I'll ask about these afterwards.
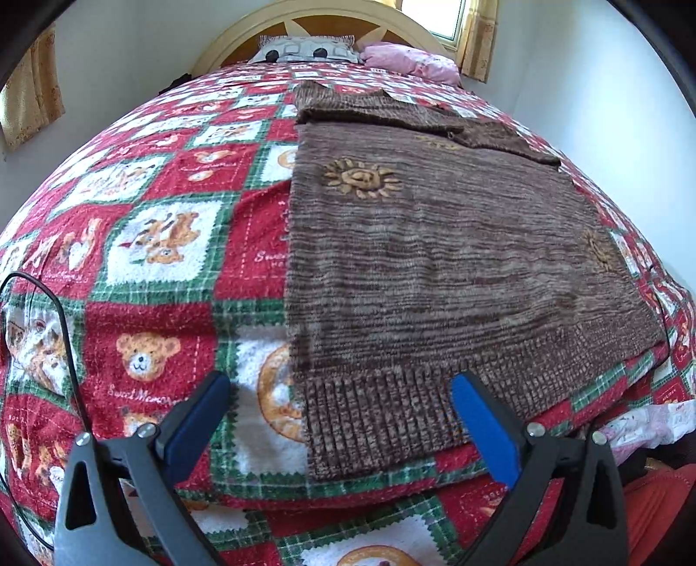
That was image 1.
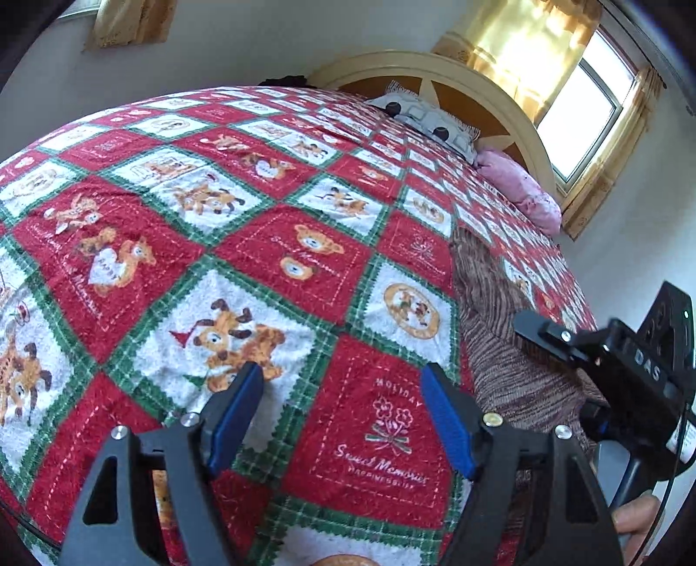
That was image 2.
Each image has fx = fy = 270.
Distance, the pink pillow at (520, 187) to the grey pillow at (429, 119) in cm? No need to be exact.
Approx. 56 cm.
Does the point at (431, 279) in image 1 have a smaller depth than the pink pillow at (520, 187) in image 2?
Yes.
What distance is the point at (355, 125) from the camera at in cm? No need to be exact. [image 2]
Approx. 58 cm.
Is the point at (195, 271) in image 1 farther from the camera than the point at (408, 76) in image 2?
No.
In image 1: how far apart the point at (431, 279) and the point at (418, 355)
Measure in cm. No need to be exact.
Approx. 4 cm.
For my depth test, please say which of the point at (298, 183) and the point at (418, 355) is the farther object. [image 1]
The point at (298, 183).
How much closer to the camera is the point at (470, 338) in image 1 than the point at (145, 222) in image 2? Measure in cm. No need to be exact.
2 cm.
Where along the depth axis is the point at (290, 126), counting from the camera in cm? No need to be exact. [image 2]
Approx. 35 cm.
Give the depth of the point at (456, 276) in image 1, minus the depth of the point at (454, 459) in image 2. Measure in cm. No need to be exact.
6 cm.
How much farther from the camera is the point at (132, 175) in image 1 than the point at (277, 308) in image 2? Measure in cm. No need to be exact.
4 cm.
